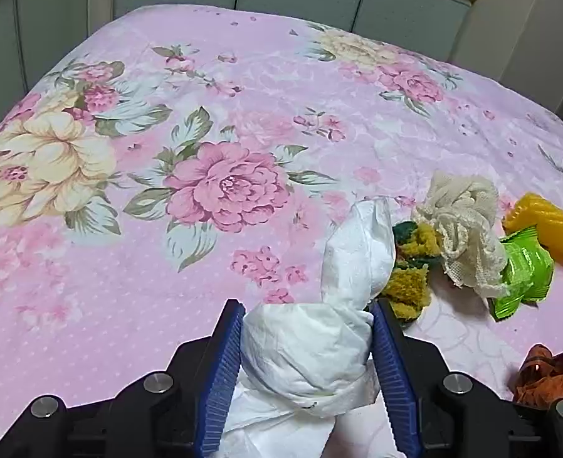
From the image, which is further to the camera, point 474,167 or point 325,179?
point 474,167

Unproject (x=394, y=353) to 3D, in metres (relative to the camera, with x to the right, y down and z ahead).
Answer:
(0.027, 0.031, 0.088)

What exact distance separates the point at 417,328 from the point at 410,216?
0.071m

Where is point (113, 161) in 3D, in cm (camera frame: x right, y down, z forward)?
(-10.6, -4.1, 22.4)

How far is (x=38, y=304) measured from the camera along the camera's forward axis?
153mm

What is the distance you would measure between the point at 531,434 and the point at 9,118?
33.4 centimetres

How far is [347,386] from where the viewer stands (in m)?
0.103

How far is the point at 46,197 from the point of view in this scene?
195 millimetres

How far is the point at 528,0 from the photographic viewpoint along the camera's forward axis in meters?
0.765

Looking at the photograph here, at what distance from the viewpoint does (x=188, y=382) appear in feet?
0.258

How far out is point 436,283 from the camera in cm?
20.7

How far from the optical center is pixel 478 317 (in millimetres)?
195

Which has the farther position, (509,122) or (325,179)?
(509,122)

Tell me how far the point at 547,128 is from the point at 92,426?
1.851 ft

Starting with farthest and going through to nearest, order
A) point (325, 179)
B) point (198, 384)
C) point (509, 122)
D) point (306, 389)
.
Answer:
point (509, 122) > point (325, 179) > point (306, 389) > point (198, 384)

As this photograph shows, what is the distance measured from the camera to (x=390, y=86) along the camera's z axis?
36.8 cm

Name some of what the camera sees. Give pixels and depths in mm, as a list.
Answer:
- pink floral tablecloth (85, 277): 169 mm
- tissue wad (305, 365): 99 mm

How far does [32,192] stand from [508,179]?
1.202 ft
